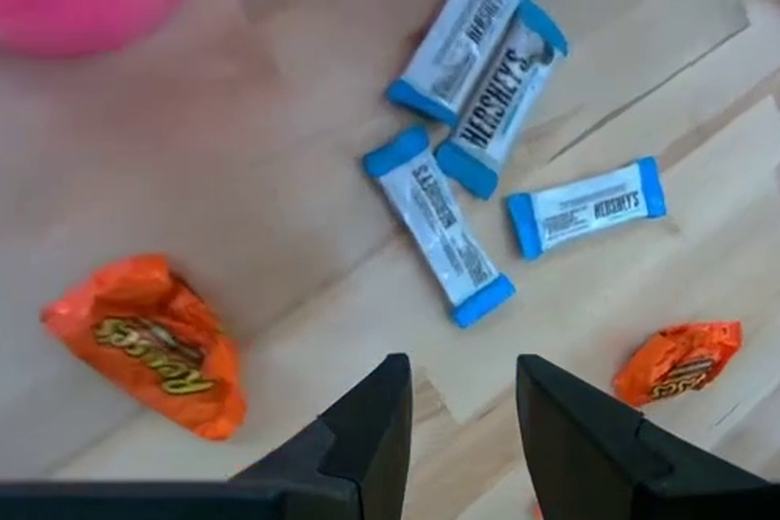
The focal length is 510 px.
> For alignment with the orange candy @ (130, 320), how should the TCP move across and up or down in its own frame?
Move 11.9 cm to the left and 2.1 cm down.
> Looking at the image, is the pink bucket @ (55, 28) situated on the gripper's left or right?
It's left for the pink bucket.
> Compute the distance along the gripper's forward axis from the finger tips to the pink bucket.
9.6 cm.
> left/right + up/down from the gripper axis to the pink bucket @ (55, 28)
Aligning the claw with the pink bucket @ (55, 28) in the gripper frame takes 13.6 cm to the left and 8.0 cm up.
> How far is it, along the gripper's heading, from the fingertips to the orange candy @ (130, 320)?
About 7.7 cm, forward only.
